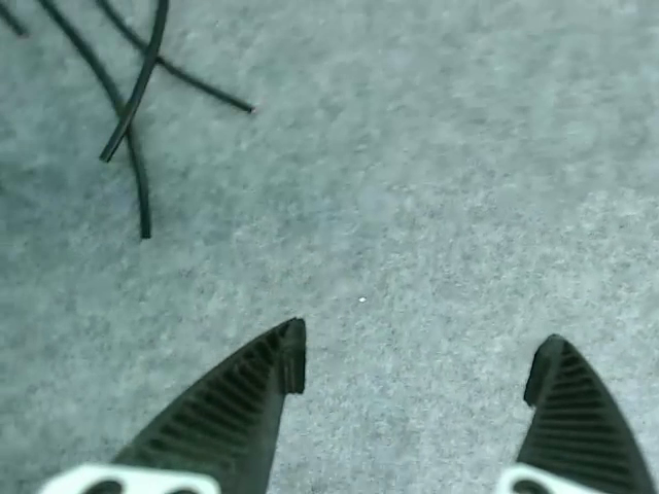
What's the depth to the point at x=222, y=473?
About 7.8 cm from the camera.

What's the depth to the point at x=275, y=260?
About 20.5 cm from the camera.

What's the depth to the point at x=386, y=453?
About 21.7 cm from the camera.

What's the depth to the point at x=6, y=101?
About 19.0 cm from the camera.

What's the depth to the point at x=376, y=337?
About 21.2 cm from the camera.

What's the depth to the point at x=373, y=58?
About 19.8 cm from the camera.

